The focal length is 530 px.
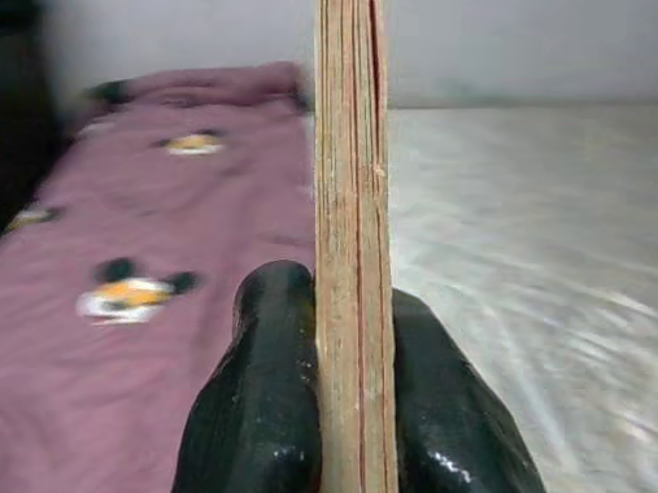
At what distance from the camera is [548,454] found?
45.6cm

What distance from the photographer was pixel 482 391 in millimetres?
67

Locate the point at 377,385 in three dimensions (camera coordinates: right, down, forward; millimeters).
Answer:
(6, 17, 65)

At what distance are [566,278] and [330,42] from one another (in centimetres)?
67.7

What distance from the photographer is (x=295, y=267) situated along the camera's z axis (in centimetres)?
9.2

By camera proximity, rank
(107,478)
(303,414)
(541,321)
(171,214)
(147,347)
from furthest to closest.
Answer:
(171,214), (541,321), (147,347), (107,478), (303,414)

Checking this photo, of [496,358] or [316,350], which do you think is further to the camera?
[496,358]

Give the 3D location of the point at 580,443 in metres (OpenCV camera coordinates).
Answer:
(0.219, 0.172, 0.467)

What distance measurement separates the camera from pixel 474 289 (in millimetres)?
664

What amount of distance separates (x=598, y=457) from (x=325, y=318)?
47.9 cm

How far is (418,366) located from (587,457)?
467mm

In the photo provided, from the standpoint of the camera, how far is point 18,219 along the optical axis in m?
0.772

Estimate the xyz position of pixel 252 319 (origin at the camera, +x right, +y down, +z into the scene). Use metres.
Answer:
(-0.011, 0.011, 0.076)

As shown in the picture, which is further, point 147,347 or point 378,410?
point 147,347

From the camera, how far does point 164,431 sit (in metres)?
0.428

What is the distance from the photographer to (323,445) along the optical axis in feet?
0.205

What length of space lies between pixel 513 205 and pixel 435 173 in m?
0.163

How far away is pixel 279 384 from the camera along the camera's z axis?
6.1 centimetres

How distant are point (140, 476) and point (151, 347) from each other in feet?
0.520

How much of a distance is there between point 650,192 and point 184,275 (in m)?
0.775

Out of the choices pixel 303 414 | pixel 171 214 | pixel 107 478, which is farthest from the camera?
pixel 171 214

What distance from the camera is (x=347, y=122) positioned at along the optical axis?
0.081 metres

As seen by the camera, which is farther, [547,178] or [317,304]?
[547,178]
